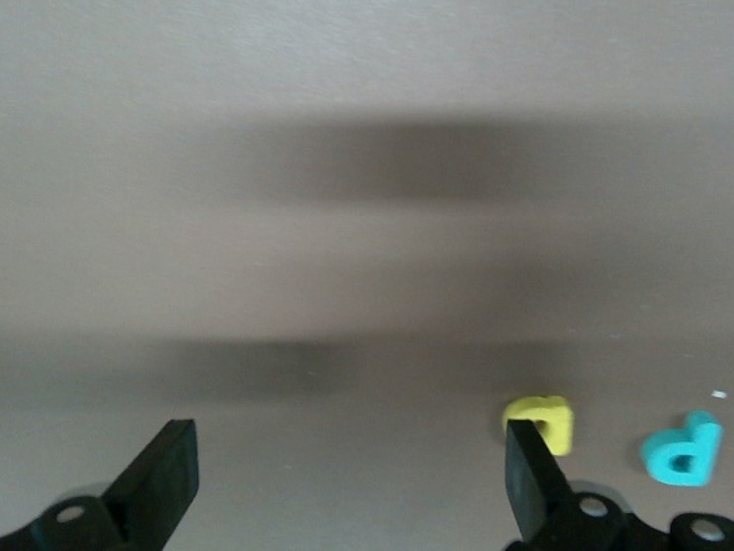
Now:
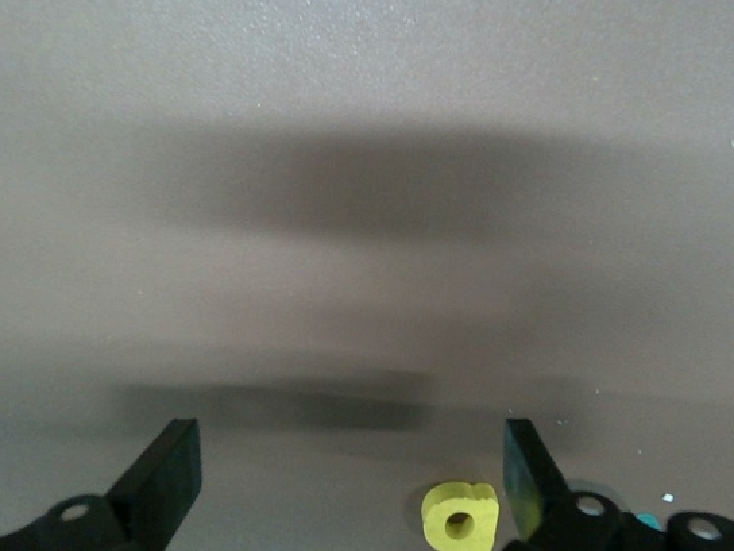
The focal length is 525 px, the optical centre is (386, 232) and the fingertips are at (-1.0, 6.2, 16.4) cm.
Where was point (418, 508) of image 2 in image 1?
[500, 421]
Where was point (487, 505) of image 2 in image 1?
[560, 412]
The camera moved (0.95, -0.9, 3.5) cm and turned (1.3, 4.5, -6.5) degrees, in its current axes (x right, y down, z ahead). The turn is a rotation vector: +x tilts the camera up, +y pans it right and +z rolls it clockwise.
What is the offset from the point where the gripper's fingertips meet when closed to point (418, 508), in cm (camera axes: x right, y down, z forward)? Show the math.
Match in image 1: (500, 421)
Lens distortion: small
With the camera's turn undone = (500, 421) rotated by (-1.3, -4.5, 6.5) degrees = (436, 442)
Disparity in y = 442 - 508 = -66 px
Pixels from centre = 442 - 232 = 210 px
Depth = (focal length * move down - pixels from centre * move ahead) / disparity = (525 * (-0.9) - 210 * 3.5) / (-66) = (-472.5 - 735) / (-66) = -1207.5 / (-66) = 18.3 cm
Right of the camera = (x - centre x) * depth / focal length = (418 - 386) * 18.3 / 525 = 1.1 cm
Down from the camera = (y - centre y) * depth / focal length = (508 - 232) * 18.3 / 525 = 9.6 cm
Offset = (right, down, depth) - fingertips = (1.1, 9.6, 18.3) - (-1.0, 6.2, 16.4) = (2.1, 3.4, 1.9) cm
If I closed now, would that point be between the fingertips? no
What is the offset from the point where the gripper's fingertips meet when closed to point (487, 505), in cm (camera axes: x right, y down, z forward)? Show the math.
Match in image 1: (560, 412)
Lens distortion: small
With the camera's turn undone = (560, 412) rotated by (-1.3, -4.5, 6.5) degrees = (495, 438)
Disparity in y = 438 - 505 = -67 px
Pixels from centre = 438 - 232 = 206 px
Depth = (focal length * move down - pixels from centre * move ahead) / disparity = (525 * (-0.9) - 206 * 3.5) / (-67) = (-472.5 - 721) / (-67) = -1193.5 / (-67) = 17.8 cm
Right of the camera = (x - centre x) * depth / focal length = (487 - 386) * 17.8 / 525 = 3.4 cm
Down from the camera = (y - centre y) * depth / focal length = (505 - 232) * 17.8 / 525 = 9.3 cm
Offset = (right, down, depth) - fingertips = (3.4, 9.3, 17.8) - (-1.0, 6.2, 16.4) = (4.4, 3.1, 1.4) cm
If I closed now, would that point be between the fingertips? no
